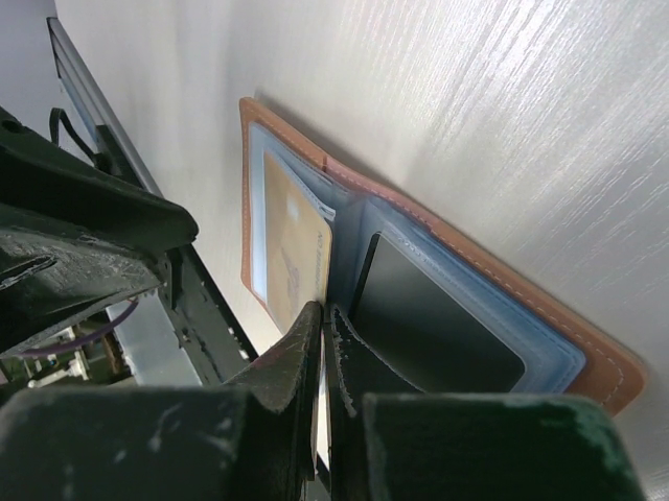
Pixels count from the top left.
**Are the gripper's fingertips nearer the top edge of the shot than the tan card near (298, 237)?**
No

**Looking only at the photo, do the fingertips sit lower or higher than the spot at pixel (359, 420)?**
Higher

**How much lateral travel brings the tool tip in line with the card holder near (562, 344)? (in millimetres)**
54 mm to the right

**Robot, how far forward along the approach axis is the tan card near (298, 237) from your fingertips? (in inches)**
0.8 in

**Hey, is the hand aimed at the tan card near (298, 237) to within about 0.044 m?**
Yes

